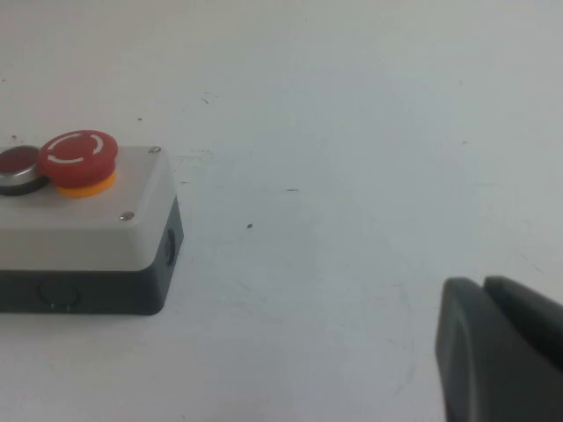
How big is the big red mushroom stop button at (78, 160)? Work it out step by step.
Actual span ≈ 3.5 cm
Endpoints: (39, 160), (115, 160)
Span in pixels = 115 - 39 = 76 px
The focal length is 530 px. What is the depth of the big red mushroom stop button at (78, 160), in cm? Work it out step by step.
Distance = focal length · actual span / span in pixels = 530 · 3.5 / 76 = 24.4 cm
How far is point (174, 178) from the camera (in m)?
0.39
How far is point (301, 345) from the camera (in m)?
0.27
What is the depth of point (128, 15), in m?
0.66
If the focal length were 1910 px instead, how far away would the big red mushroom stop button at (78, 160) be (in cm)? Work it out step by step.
Distance = focal length · actual span / span in pixels = 1910 · 3.5 / 76 = 88.0 cm
